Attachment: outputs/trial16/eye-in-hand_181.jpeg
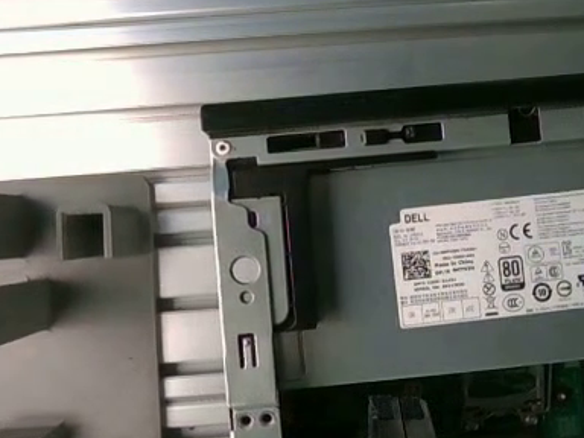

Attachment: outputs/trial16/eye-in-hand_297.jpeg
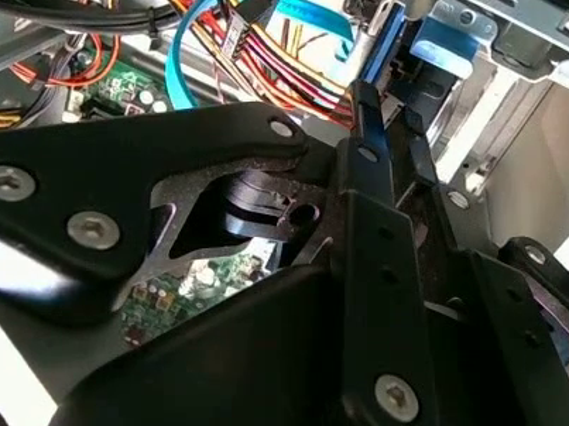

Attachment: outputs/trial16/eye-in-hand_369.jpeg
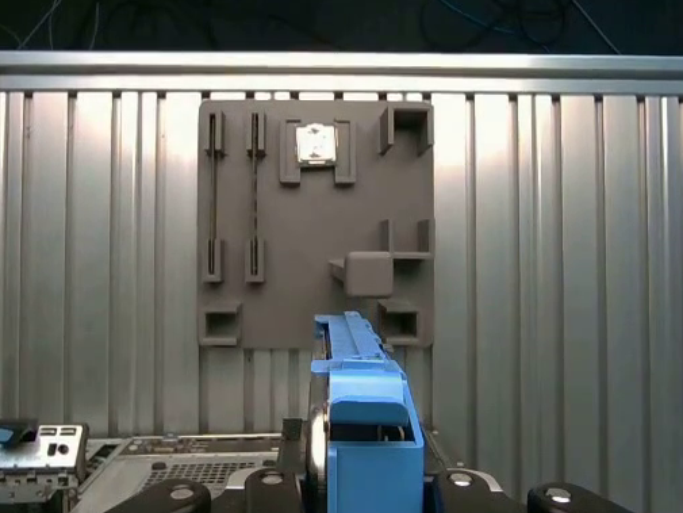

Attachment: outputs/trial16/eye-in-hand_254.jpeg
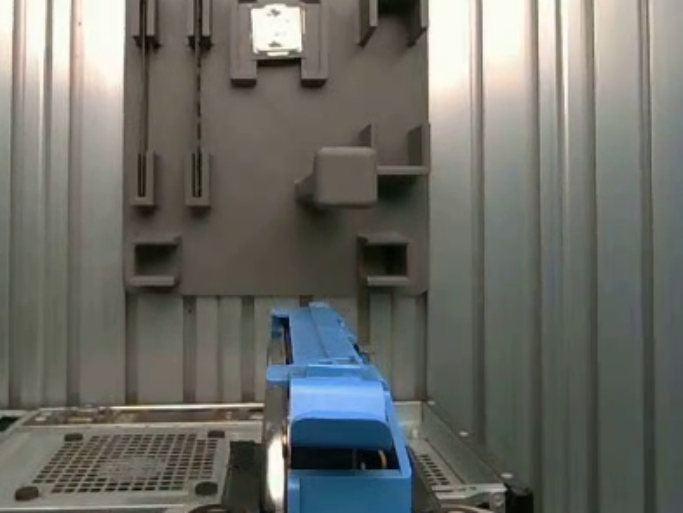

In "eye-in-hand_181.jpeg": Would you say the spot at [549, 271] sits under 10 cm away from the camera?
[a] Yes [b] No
b
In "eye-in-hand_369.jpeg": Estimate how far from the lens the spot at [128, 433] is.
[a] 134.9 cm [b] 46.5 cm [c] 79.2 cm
b
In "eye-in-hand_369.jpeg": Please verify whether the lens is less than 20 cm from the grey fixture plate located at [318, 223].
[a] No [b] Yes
a
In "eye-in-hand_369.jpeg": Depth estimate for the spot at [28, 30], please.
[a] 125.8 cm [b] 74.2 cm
a
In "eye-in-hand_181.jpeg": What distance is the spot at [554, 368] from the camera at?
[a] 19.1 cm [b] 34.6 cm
b
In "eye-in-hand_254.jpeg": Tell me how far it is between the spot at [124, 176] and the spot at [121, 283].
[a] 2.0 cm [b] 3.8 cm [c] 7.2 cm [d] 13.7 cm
c
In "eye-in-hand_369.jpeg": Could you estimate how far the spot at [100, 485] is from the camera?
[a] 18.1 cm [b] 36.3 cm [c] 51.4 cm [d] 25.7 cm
b
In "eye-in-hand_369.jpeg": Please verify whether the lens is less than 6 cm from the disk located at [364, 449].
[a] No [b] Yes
a
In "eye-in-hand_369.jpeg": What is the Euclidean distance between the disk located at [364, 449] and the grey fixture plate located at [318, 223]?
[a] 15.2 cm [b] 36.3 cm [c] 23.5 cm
b
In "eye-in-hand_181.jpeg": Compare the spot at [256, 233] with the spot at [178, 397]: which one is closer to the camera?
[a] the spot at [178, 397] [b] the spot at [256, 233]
b
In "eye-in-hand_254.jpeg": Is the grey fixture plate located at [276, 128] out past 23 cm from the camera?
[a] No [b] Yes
b
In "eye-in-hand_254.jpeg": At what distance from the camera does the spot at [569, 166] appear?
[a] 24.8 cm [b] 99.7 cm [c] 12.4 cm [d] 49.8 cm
d
